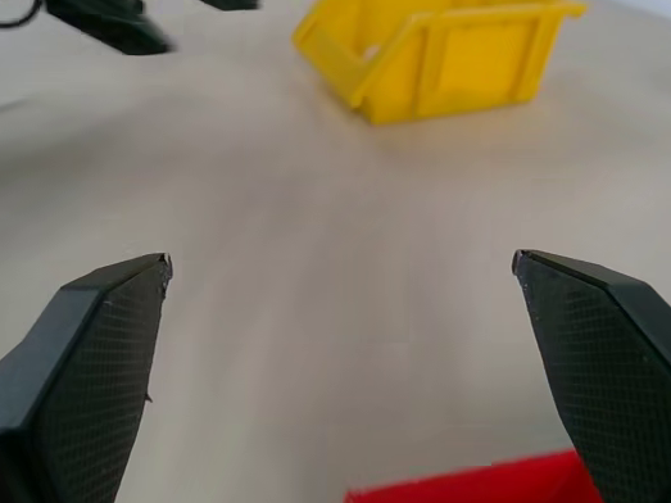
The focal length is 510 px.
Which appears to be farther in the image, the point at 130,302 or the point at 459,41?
the point at 459,41

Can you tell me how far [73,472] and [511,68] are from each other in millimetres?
391

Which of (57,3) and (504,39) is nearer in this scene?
(57,3)

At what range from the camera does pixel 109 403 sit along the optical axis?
0.071m

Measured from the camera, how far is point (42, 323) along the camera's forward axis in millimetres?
67

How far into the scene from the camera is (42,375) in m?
0.059

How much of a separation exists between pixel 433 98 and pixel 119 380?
1.091 feet

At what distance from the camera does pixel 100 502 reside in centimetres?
6.8

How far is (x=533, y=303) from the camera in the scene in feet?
0.328

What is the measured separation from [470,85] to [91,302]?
352 millimetres

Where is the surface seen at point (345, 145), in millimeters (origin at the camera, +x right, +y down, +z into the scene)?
(7, -75, 360)

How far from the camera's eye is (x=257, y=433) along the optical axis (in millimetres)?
192

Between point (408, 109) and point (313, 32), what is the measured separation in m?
0.105

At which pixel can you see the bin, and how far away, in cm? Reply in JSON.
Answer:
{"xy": [441, 35], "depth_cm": 32.8}

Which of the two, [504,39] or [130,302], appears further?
[504,39]

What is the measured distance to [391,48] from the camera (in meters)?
0.319

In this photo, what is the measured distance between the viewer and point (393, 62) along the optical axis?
1.075 feet

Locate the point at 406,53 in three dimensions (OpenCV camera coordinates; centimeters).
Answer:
(4.6, -12.9, 32.7)
